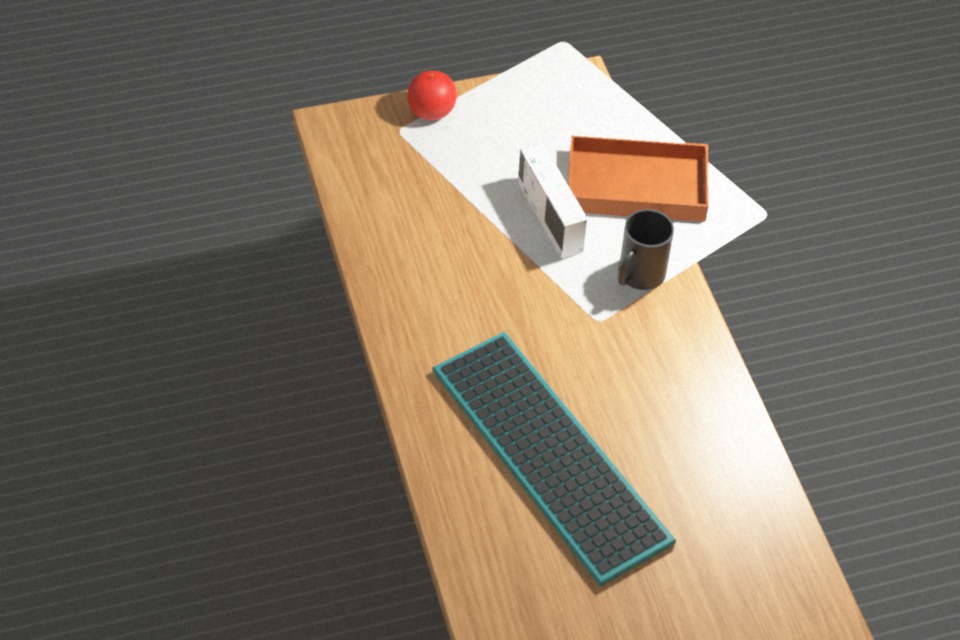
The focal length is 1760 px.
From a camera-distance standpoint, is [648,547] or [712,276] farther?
[712,276]

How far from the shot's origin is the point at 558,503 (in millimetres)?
2479

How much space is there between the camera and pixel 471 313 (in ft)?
8.89

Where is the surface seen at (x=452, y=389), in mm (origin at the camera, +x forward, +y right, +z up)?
(2600, -41, -103)

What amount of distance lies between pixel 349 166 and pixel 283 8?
4.178 ft

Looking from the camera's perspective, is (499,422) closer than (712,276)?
Yes

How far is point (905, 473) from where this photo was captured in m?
3.31

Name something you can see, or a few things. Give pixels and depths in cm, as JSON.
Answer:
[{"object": "mug", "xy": [645, 249], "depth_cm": 267.2}, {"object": "tray", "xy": [639, 177], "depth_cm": 289.2}]

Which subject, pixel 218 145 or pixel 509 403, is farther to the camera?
pixel 218 145

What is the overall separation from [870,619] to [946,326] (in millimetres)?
708

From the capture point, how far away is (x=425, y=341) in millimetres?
2672

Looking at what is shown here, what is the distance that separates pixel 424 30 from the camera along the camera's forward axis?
158.34 inches

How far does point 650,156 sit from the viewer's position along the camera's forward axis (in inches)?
115.03

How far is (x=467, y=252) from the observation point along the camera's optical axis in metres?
2.79

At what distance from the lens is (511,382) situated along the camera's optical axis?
102.82 inches

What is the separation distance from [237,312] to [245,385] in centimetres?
18.1

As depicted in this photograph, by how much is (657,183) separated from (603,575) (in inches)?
29.62

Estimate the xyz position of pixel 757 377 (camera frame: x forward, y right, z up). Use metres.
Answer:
(3.437, 0.542, -0.112)
